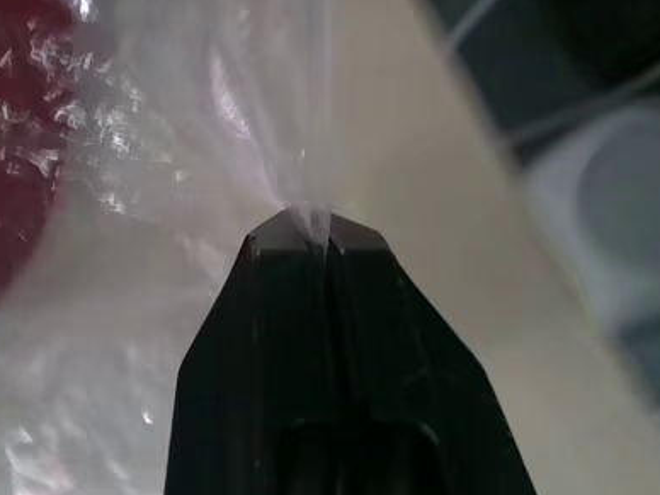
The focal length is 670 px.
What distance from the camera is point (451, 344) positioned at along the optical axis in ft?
0.234

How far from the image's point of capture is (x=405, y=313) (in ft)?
0.237

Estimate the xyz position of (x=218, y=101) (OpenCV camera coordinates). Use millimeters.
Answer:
(-20, -26, 115)

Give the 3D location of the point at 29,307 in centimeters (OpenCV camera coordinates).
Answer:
(-5.8, 1.2, 12.5)

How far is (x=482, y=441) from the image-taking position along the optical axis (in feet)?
0.208

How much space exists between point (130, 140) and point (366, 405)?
76mm

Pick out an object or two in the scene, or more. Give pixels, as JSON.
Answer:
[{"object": "film", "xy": [300, 160]}]

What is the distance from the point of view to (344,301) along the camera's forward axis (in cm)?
7.3

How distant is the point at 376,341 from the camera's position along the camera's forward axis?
0.225 ft

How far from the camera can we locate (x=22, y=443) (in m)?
0.119

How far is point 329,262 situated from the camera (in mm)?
81

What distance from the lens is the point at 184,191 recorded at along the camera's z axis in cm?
11.5
